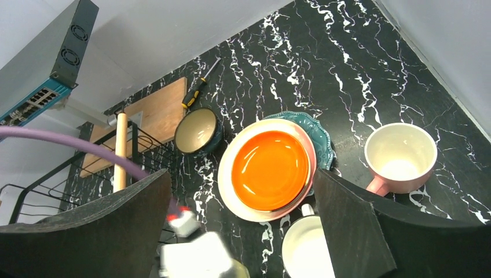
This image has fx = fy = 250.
### Which way does the pink mug at pixel 401,153 travel if it's shoved outward, away from the photo's middle, left or right? Format: JSON
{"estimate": "right"}

### To drag the pink mug at pixel 401,153 away from the centre of the photo, which way should it be pulled, left or right? Format: JSON
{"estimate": "right"}

